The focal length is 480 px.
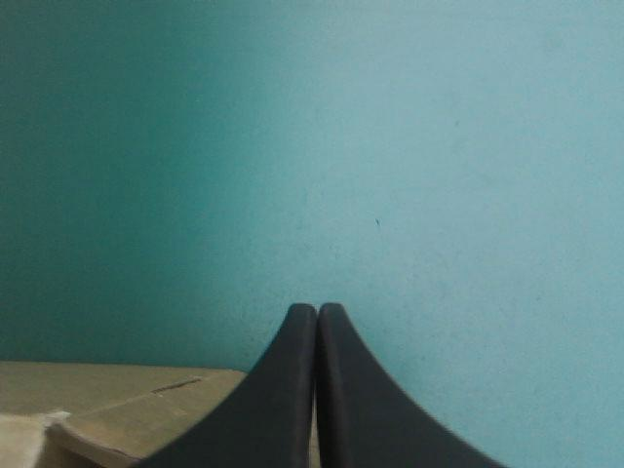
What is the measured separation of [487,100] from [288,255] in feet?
0.585

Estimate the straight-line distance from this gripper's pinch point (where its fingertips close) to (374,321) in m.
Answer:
0.189

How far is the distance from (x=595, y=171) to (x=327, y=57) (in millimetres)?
201

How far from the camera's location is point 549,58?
0.349 metres

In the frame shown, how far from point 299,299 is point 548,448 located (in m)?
0.167

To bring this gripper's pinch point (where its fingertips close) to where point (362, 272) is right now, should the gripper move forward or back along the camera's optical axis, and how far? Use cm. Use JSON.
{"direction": "forward", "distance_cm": 19.0}

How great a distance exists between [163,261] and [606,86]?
330 mm

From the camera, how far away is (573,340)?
29.4 centimetres

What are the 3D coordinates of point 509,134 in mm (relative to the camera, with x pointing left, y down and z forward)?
(-137, -53, 334)

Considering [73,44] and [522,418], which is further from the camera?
[73,44]

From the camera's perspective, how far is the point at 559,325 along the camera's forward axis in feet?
0.974

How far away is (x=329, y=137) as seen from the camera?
341 mm

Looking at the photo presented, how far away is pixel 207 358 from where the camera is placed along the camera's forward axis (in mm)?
304

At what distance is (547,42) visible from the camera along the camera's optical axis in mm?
354

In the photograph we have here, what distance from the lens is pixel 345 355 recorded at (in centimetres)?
9.2

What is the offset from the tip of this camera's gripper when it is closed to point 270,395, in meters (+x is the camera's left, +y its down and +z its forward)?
(0.008, -0.002, -0.044)

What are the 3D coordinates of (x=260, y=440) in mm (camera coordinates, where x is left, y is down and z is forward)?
(7, 31, 65)

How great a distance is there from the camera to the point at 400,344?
0.981 feet

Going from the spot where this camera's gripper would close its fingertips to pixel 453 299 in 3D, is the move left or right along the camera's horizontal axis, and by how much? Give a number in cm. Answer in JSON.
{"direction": "right", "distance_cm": 8.9}

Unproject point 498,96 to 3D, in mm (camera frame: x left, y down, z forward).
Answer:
(-133, -82, 343)

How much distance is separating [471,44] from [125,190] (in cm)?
27.1

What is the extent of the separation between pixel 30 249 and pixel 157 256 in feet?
0.291

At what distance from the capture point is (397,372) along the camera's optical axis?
0.968 ft
